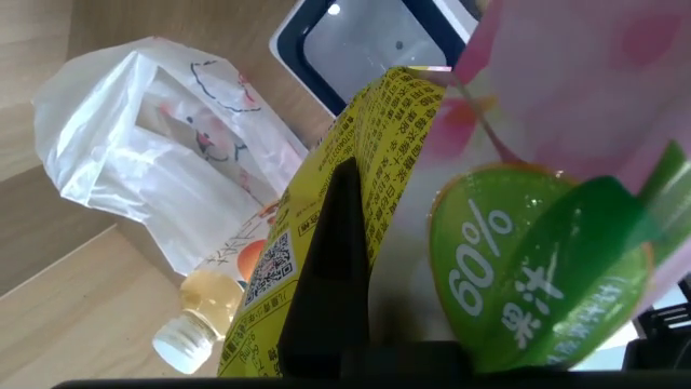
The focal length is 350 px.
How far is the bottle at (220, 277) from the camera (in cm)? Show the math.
True span ≈ 13.2 cm
Opposite edges: (173, 366), (253, 216)
Span in pixels = sqrt((253 - 173)^2 + (366 - 216)^2) = 170 px
Depth = focal length * true span / span in pixels = 350 * 13.2 / 170 = 27.2 cm
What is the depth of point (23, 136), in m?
0.470
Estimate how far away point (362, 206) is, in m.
0.090
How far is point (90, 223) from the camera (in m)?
0.564
